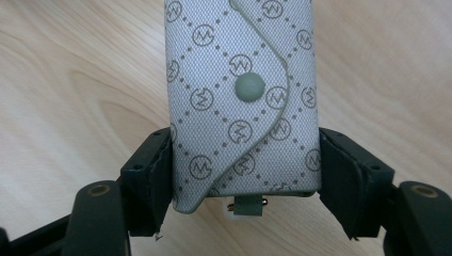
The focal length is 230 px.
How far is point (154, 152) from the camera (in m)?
0.08
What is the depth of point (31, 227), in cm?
14.3
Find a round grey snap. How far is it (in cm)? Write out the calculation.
Position in the image: (249, 86)
Endpoints: (235, 87), (263, 87)
Apparent size = 263 - 235 = 28 px
Actual size ≈ 1.0 cm
Distance = focal length * actual size / apparent size = 230 * 1.0 / 28 = 8.2 cm
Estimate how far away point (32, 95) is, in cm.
14.7
